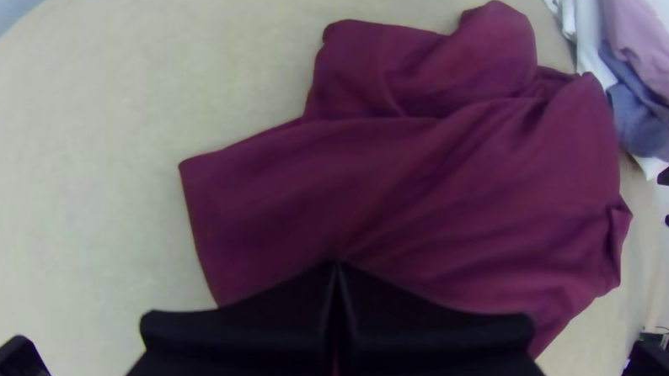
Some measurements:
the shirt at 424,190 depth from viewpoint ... 133 mm
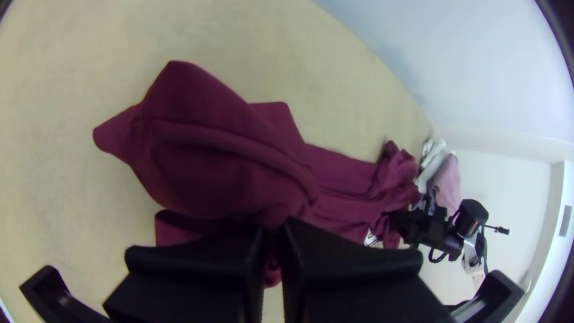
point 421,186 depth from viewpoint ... 511 mm
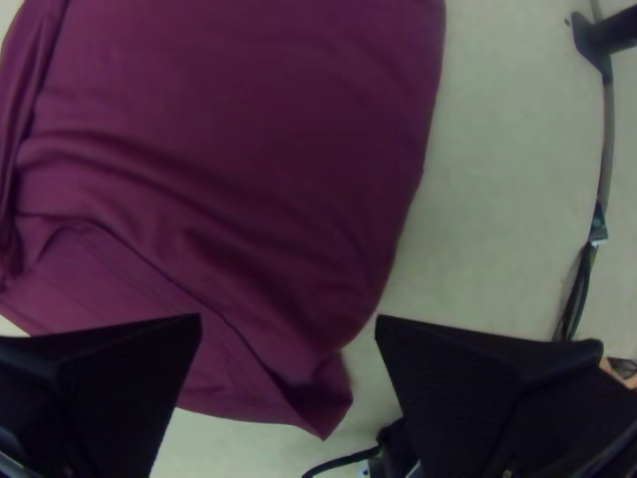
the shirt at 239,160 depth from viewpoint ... 158 mm
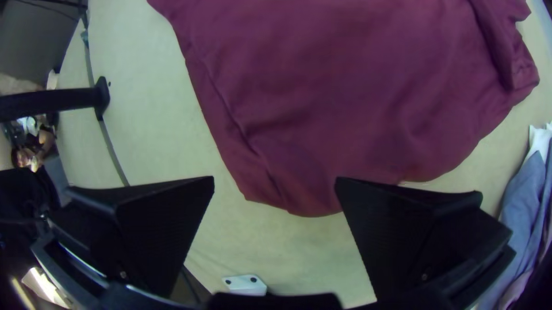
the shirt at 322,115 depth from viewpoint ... 140 mm
